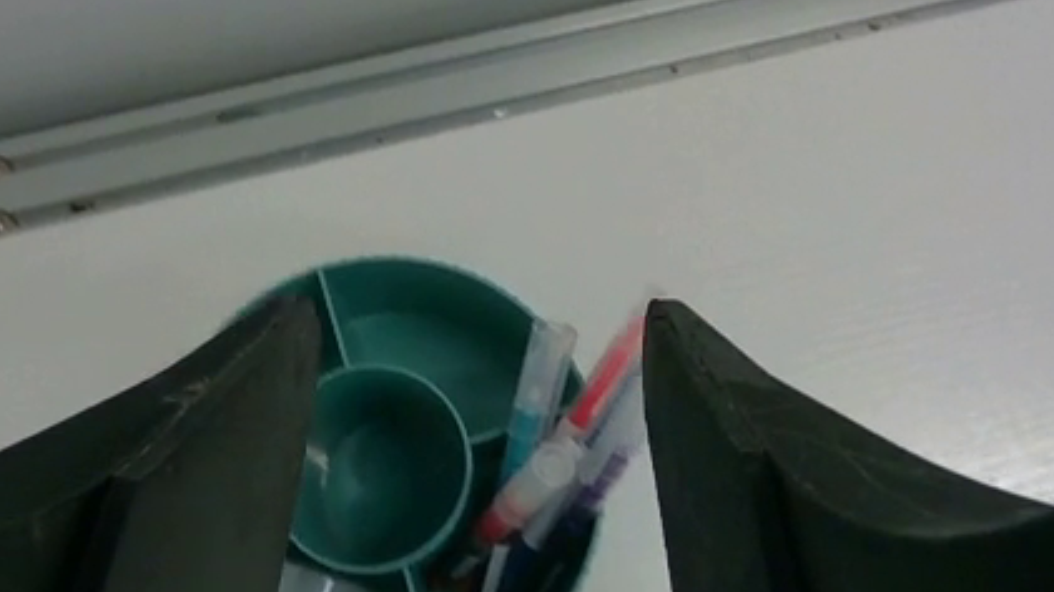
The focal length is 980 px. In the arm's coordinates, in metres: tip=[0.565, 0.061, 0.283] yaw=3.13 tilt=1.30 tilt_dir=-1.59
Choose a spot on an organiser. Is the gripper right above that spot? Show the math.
Organiser: pixel (425, 339)
Where the gripper would land: (495, 489)
Gap right in the picture ≈ -0.030 m
Gap up in the picture ≈ 0.069 m
Picture right, in the arm's axes = (cos(yaw), sin(yaw)) = (cos(3.13), sin(3.13)) = (-1.000, 0.012)
Picture up, in the arm's axes = (-sin(yaw), cos(yaw)) = (-0.012, -1.000)
Move = gap right × picture right + gap up × picture up = -0.030 × (-1.000, 0.012) + 0.069 × (-0.012, -1.000) = (0.029, -0.069) m
New position = tip + move = (0.565, 0.061) + (0.029, -0.069) = (0.594, -0.008) m
Distance to move = √(0.029² + (-0.069)²) = 0.075 m
Lined up (within 0.02 m)? 0.075 ≥ 0.02, so no
